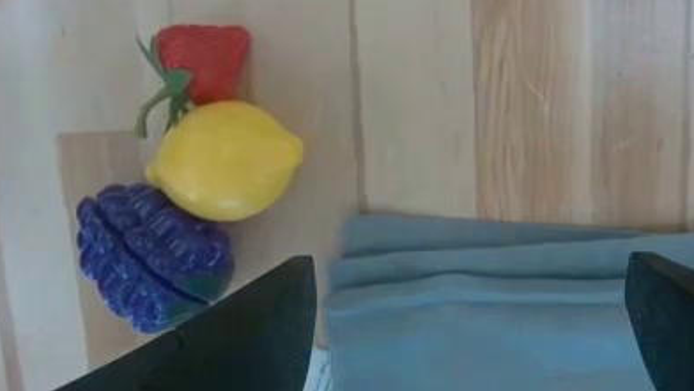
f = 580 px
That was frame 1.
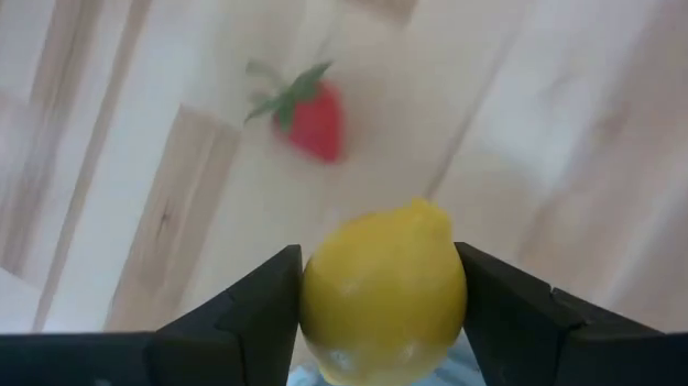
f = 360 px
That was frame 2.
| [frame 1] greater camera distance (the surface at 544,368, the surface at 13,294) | the surface at 13,294 |
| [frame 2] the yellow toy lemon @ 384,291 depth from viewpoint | 8.2 cm |
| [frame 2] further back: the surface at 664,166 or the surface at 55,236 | the surface at 55,236 |
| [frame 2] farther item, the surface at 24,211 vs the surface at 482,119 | the surface at 24,211 |
